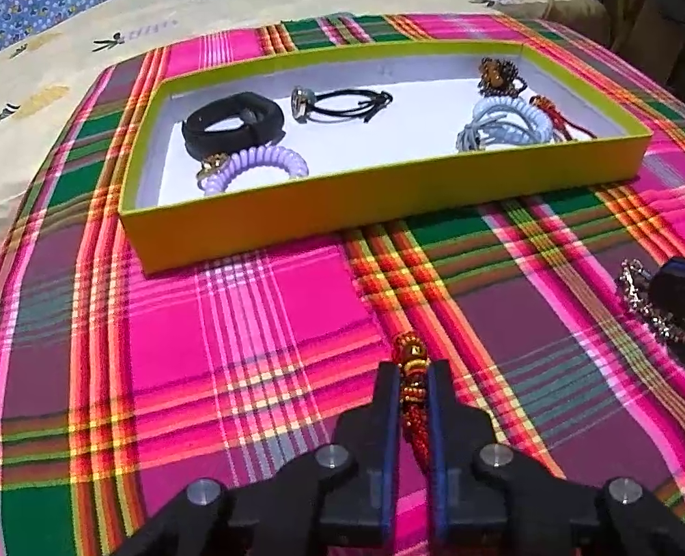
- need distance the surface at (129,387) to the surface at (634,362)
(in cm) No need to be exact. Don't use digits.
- Nineteen centimetres.
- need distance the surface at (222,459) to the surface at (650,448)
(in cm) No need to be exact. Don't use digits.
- Fourteen centimetres.
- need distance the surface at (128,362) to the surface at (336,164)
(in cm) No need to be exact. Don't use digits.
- Fourteen centimetres.
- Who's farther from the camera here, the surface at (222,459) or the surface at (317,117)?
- The surface at (317,117).
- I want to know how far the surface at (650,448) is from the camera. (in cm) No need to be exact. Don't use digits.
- Eleven centimetres.
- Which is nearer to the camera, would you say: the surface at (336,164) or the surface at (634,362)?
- The surface at (634,362).
